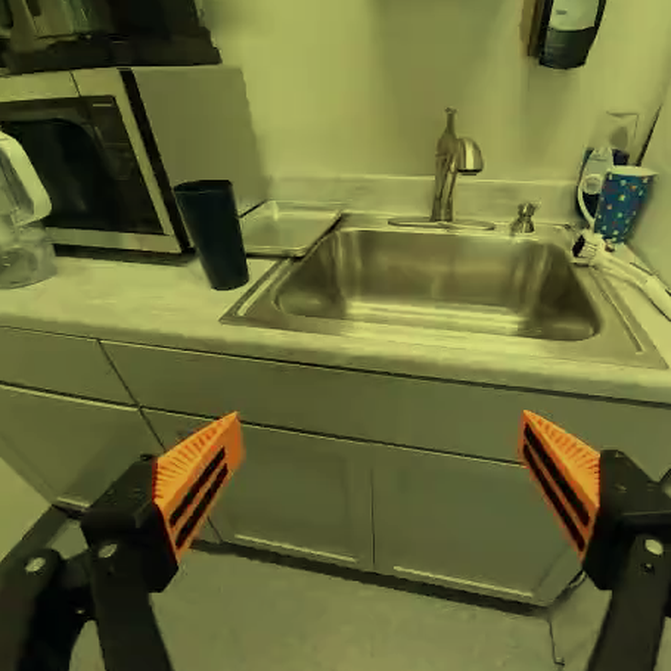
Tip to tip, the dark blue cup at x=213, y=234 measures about 177 millimeters.
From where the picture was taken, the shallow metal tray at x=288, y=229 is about 793 millimeters away.
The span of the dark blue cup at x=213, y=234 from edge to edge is 76 millimeters.
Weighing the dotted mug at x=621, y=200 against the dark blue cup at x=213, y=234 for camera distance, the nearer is the dark blue cup.
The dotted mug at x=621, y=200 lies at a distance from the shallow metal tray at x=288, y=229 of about 682 millimeters.
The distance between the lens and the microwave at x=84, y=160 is 579 millimeters.
